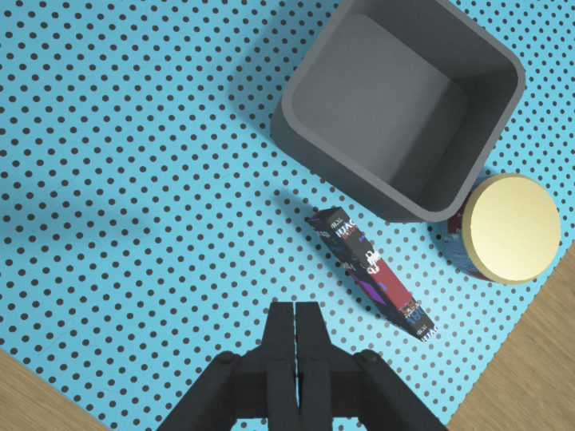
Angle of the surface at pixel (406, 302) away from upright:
90 degrees
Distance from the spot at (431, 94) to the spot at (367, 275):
0.164 m
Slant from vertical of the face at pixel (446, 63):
0 degrees
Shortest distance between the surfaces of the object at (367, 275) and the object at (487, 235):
0.058 m
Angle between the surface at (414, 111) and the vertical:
90 degrees
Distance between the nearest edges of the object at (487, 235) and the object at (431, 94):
0.016 m
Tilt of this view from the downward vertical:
11 degrees
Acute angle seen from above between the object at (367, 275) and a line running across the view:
50 degrees
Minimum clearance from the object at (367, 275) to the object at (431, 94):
0.022 m
